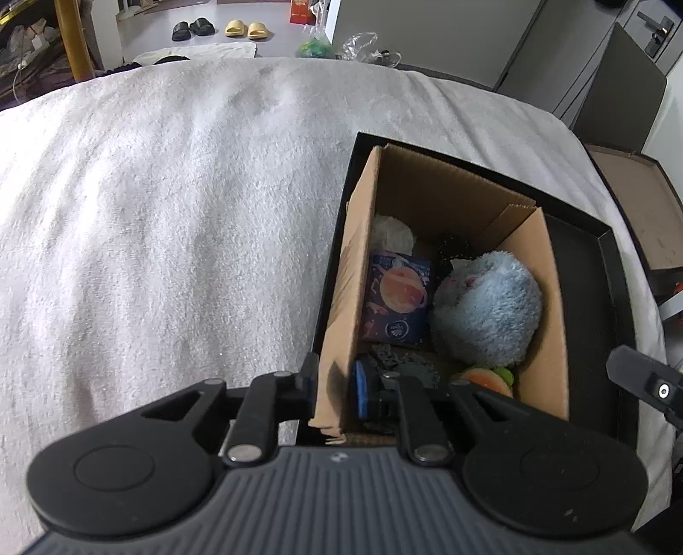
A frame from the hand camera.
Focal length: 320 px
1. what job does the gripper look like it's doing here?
It seems to be picking items out of, or placing them into, an open cardboard box.
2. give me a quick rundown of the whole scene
A black gripper is reaching over an open cardboard box of mixed items, including a fluffy blue-grey thing and a dark blue printed packet. The box sits in a black tray on a white cloth-covered surface. Two pairs of footwear are on the floor in the background.
3. Check: the brown cardboard box at x=550, y=308 nearer than 0.08 m to camera?
No.
4. Find the distance between the fluffy light-blue plush at x=490, y=308 and the camera. (Unit: meters)
About 0.177 m.
5. Okay, the orange-and-green soft toy at x=490, y=377 versus the planet-print packet at x=399, y=299: which one's closer to the camera?
The nearer one is the orange-and-green soft toy.
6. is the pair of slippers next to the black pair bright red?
No, that pair is yellow.
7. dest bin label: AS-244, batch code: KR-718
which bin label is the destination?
AS-244
8. Give me the range from the camera to the black tray at x=598, y=273. (Unit: meters)
Approximately 0.323 m.
